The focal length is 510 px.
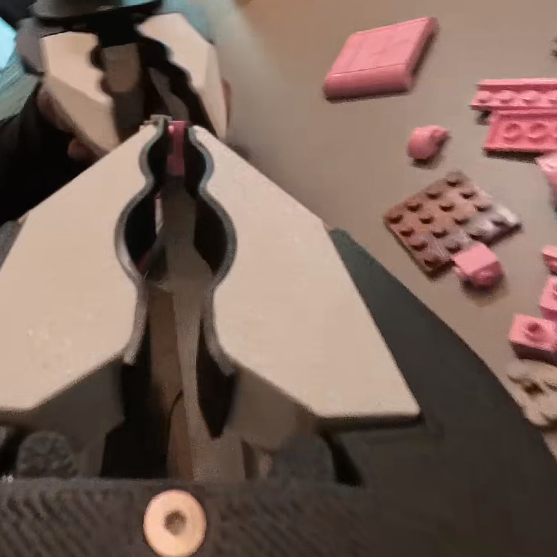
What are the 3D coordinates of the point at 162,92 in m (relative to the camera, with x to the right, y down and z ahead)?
(-0.063, -0.100, 0.251)

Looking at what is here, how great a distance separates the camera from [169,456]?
0.200 meters

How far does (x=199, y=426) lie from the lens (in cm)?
19.5

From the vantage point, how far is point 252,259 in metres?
0.089

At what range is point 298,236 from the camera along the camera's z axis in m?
0.095

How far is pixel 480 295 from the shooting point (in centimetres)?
17.4

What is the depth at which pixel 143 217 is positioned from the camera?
0.323ft

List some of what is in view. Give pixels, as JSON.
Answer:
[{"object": "pink plate", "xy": [177, 148]}]

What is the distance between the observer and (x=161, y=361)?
233 millimetres

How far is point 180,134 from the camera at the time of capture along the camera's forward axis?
13.0cm
